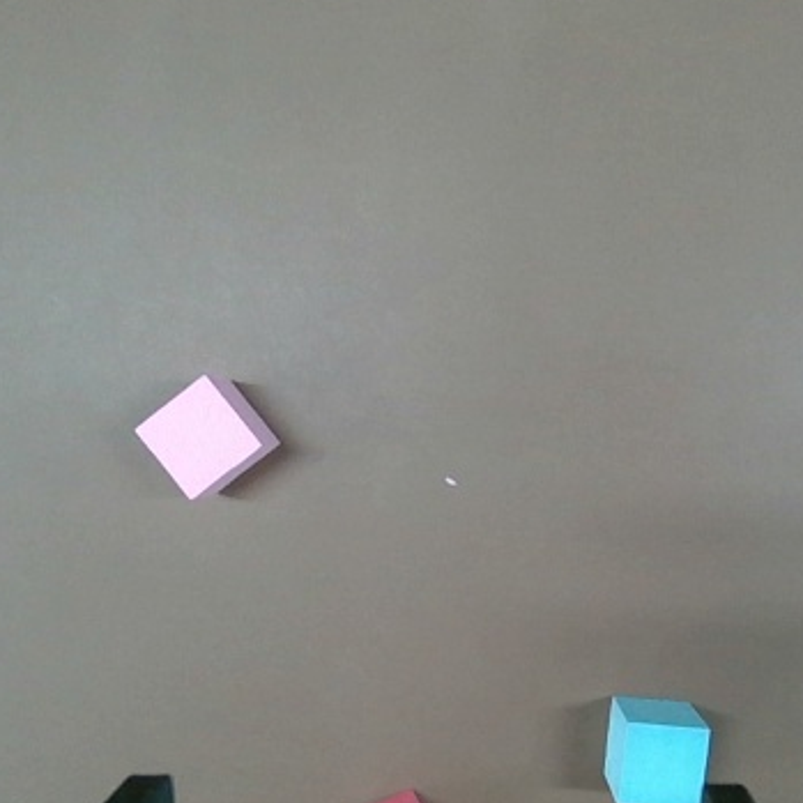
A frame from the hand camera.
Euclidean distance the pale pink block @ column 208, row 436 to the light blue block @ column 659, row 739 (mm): 368
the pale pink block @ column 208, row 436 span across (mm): 68
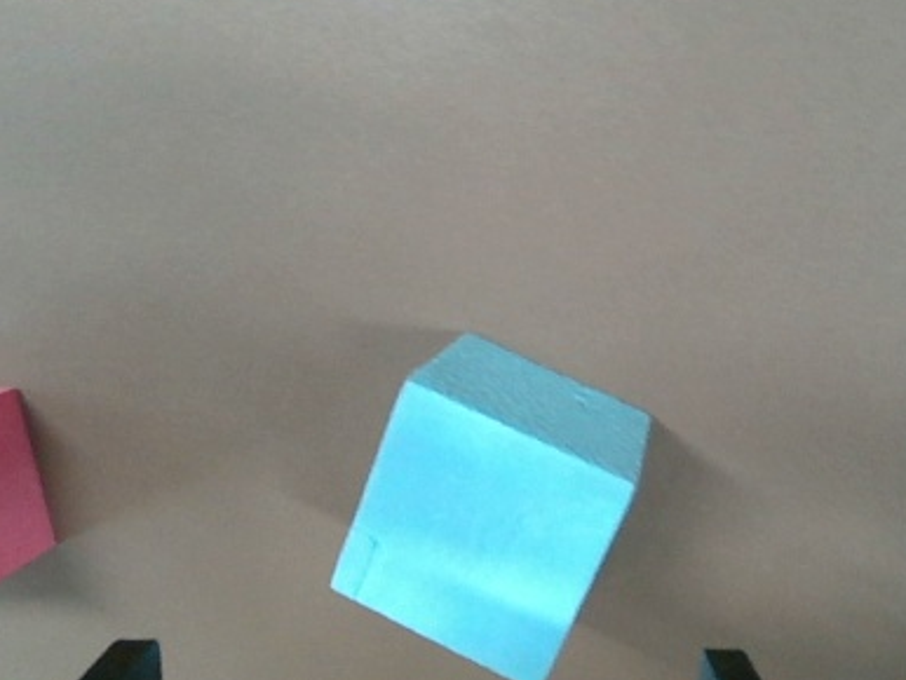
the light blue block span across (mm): 58
